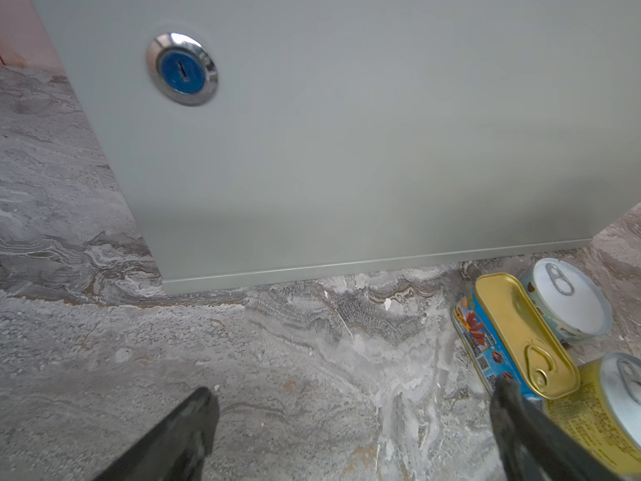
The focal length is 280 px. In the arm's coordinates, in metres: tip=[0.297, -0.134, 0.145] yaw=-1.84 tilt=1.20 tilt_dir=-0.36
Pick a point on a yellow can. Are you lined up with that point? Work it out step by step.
Yellow can: pixel (586, 409)
Where the gripper would land if lowered vertically: (305, 455)
Offset right in the image: about 0.207 m
Offset up in the image: about 0.023 m
Image right, in the arm's axes = (cos(yaw), sin(yaw)) = (cos(-1.84), sin(-1.84)) = (-0.266, -0.964)
Image up, in the arm's axes = (-sin(yaw), cos(yaw)) = (0.964, -0.266)
Move = offset right * image right + offset up * image up = 0.207 * (-0.266, -0.964) + 0.023 * (0.964, -0.266) = (-0.033, -0.206) m
Goal = tip + move = (0.297, -0.134) + (-0.033, -0.206) = (0.264, -0.340) m
Length of the move = sqrt((-0.033)^2 + (-0.206)^2) = 0.209 m
Lined up (within 0.02 m)? 0.209 >= 0.02, so no
